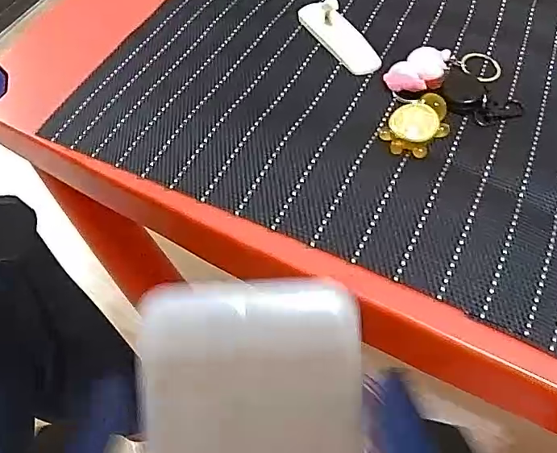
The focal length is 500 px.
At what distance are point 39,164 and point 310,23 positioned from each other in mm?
204

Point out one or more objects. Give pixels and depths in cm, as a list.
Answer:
- white rounded box [250, 388]: 11.8 cm

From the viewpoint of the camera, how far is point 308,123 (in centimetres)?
26.0

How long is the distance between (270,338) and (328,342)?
14mm

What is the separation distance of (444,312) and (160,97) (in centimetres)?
20.2

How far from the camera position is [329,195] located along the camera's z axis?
0.233 m

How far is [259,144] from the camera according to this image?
0.839ft

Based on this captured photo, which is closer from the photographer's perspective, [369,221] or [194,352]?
[194,352]

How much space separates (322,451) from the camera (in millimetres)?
118

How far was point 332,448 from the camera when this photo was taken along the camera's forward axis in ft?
0.387

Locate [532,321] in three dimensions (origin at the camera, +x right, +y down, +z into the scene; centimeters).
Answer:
(10.6, 3.7, 18.6)

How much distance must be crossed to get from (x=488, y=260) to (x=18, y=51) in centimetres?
38.3

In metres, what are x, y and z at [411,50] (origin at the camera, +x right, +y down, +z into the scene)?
(0.081, -0.108, 0.284)

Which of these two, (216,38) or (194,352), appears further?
(216,38)

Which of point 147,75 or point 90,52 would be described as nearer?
point 147,75

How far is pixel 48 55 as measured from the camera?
0.348 metres

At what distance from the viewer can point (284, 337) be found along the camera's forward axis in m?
0.118

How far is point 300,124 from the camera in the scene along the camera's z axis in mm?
261
